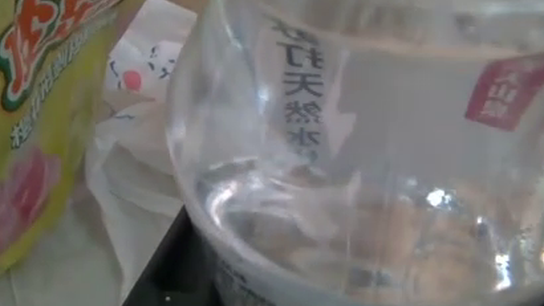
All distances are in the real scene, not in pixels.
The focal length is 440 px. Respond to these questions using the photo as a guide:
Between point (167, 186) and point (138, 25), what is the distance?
10.6 centimetres

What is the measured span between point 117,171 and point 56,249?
65 mm

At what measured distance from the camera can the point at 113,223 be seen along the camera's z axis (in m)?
0.25

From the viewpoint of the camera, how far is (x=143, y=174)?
0.30 meters

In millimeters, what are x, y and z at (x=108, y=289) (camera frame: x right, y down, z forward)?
(-83, 70, 223)

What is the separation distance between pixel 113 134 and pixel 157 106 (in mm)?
38

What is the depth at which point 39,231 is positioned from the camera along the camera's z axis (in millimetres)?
204

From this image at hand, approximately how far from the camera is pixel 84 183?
255 mm

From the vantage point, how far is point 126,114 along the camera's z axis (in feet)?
0.93

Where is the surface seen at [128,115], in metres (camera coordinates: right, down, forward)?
(-0.090, -0.023, 0.282)

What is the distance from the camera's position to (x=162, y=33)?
28.7 cm

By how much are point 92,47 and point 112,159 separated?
4.18 inches

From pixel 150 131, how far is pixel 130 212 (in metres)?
0.06

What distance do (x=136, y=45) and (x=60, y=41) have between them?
135 millimetres

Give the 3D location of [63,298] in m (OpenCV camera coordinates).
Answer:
(-0.100, 0.070, 0.210)

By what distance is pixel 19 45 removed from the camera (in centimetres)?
13.1

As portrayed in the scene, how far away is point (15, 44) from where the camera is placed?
0.424 feet

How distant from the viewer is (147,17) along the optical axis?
285 mm
